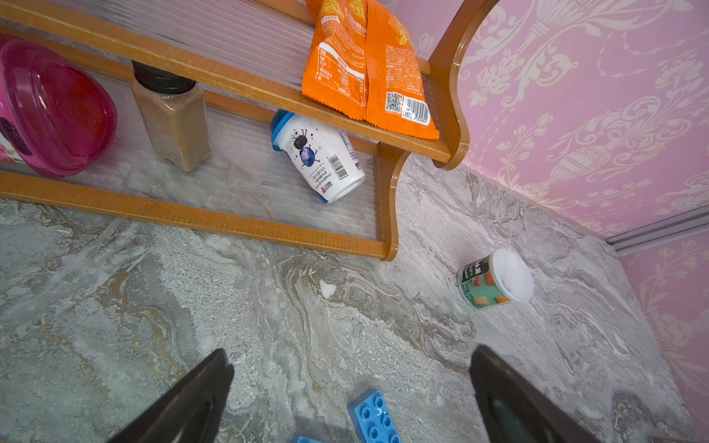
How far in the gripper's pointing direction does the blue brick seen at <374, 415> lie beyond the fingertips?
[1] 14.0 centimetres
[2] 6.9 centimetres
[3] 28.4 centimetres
2
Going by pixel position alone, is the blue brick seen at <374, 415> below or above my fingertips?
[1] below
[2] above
1
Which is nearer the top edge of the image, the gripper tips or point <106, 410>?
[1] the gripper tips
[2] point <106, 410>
1
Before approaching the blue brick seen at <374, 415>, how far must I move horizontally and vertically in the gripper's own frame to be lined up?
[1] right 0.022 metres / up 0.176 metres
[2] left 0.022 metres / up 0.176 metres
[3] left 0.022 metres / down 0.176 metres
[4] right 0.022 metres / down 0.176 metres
4
